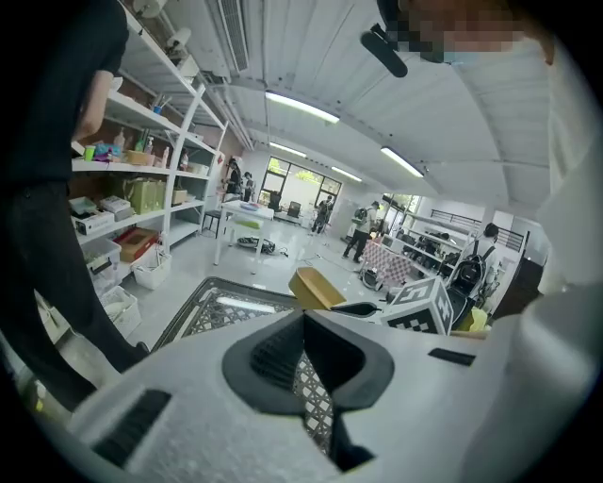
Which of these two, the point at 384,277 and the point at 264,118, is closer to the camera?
the point at 384,277

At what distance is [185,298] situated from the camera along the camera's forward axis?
1036 millimetres

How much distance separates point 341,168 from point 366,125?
2.321 metres

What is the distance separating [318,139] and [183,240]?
158.85 inches

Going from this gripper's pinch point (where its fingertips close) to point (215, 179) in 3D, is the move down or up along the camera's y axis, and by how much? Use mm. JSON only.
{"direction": "up", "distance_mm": 1192}

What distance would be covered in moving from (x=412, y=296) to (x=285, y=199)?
5.033 m

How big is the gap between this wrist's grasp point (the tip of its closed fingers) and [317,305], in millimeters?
180

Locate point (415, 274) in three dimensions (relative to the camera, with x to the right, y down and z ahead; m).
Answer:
(3.516, 1.063, 3.674)

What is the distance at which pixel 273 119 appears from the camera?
3.027 m

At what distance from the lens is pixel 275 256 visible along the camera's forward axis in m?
2.569

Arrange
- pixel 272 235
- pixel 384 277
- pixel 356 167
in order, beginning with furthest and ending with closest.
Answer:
pixel 356 167 → pixel 272 235 → pixel 384 277

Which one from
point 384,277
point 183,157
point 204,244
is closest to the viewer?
point 183,157

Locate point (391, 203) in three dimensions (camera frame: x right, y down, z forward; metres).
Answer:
(3.237, -1.340, 4.619)

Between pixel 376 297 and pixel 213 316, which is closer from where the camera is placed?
pixel 213 316

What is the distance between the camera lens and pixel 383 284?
2.478 metres

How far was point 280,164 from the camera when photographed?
4577 millimetres

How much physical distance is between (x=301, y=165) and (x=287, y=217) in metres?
1.889

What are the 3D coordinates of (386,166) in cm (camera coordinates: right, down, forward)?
(240.9, -211.2, 347.0)

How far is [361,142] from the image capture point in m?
2.860

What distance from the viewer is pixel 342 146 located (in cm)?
343.5

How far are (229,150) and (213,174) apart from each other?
94.37 inches

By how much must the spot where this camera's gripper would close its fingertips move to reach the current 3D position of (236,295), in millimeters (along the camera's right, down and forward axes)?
(-273, 171, 410)

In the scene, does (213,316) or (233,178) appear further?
(233,178)

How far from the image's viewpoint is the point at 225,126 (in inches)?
70.26

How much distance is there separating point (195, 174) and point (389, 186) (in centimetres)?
548.8

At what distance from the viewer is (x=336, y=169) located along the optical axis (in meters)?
4.487

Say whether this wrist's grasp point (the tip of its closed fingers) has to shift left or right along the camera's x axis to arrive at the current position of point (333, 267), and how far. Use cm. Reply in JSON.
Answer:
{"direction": "right", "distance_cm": 63.5}
